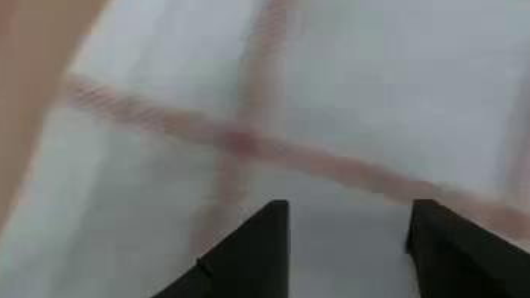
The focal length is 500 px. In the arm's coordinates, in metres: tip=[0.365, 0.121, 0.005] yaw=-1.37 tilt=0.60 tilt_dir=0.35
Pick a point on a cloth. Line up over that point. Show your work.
Cloth: pixel (485, 38)
Spot straight below the gripper: (356, 227)
Error right in the picture ≈ 0.034 m
Error up in the picture ≈ 0.048 m
Picture right, in the arm's axes = (cos(yaw), sin(yaw)) = (cos(-1.37), sin(-1.37)) = (0.199, -0.980)
Picture up, in the arm's axes = (-sin(yaw), cos(yaw)) = (0.980, 0.199)
Move = error right × picture right + error up × picture up = 0.034 × (0.199, -0.980) + 0.048 × (0.980, 0.199) = (0.054, -0.024) m
New position = tip + move = (0.365, 0.121) + (0.054, -0.024) = (0.419, 0.097) m
Length of the move = √(0.054² + (-0.024)²) = 0.059 m
Lined up before the move (within 0.02 m)? 0.059 ≥ 0.02, so no
